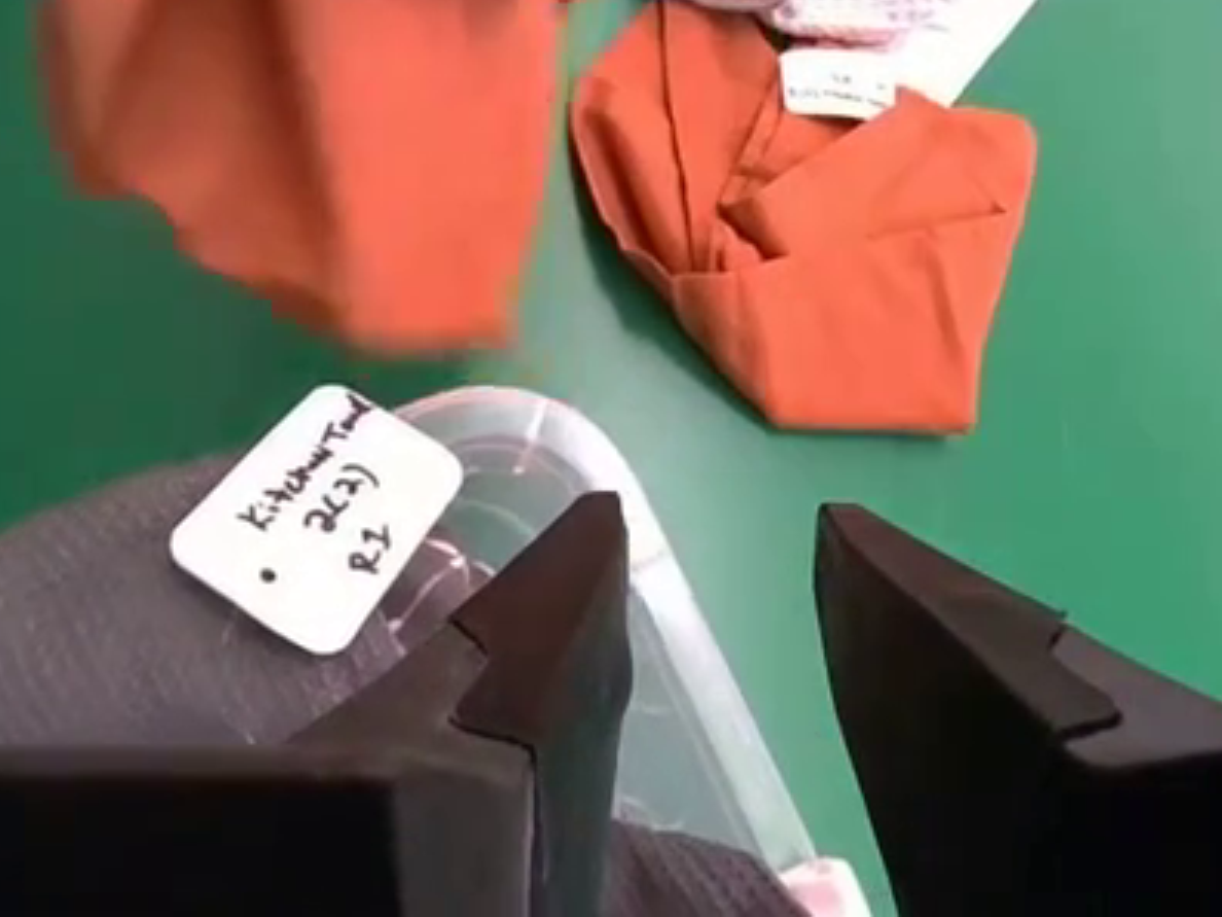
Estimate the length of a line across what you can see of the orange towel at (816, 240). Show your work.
Actual span ~ 17.5 cm
Edge pixels: (577, 151), (994, 306)
Apparent span = sqrt((994 - 577)**2 + (306 - 151)**2) = 445 px
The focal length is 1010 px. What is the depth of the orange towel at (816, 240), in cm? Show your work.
Depth = focal length * actual span / apparent span = 1010 * 17.5 / 445 = 39.7 cm
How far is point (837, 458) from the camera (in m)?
0.39
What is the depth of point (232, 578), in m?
0.18
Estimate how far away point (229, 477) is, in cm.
18.2
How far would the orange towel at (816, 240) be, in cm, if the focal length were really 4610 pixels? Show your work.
Depth = focal length * actual span / apparent span = 4610 * 17.5 / 445 = 181.3 cm
